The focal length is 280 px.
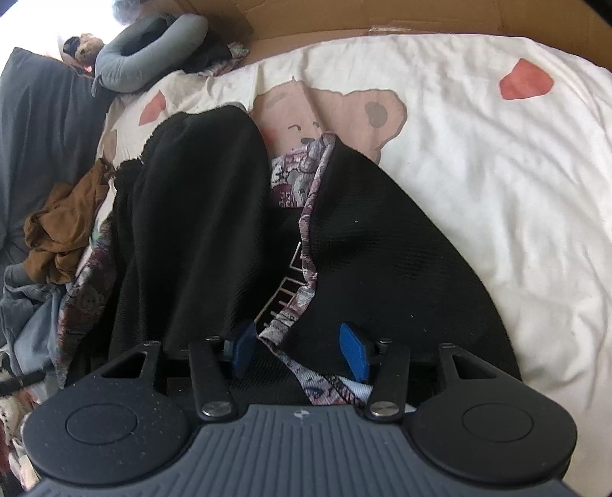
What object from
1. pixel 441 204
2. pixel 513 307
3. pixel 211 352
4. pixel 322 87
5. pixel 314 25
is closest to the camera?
pixel 211 352

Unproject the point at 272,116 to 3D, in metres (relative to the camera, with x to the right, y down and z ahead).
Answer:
(-0.034, -0.159, 0.286)

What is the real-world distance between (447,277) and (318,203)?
0.088m

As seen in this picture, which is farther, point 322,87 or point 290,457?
point 322,87

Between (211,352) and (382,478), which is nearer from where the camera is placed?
(382,478)

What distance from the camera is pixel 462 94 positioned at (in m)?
0.190

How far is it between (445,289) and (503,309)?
4.3cm

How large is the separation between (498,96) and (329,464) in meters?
0.276

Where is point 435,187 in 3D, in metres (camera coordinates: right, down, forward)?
(0.092, -0.050, 0.178)

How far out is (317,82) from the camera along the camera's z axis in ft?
0.911

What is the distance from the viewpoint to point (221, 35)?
48.1 cm

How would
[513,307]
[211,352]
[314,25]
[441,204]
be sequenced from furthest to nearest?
[314,25]
[441,204]
[513,307]
[211,352]

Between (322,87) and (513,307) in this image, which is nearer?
(513,307)

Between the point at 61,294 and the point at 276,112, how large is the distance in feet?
1.740

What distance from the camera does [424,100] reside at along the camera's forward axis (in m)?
0.206

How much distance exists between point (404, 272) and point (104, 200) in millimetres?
526

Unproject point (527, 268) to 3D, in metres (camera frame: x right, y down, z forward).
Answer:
(0.134, 0.006, 0.131)

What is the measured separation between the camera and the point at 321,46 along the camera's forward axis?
309 mm

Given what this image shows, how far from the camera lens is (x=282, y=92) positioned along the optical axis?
0.962 feet

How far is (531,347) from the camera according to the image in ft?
0.373

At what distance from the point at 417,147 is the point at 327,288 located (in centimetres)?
13.1

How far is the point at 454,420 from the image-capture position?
4.5 centimetres

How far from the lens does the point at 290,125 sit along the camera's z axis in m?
0.265
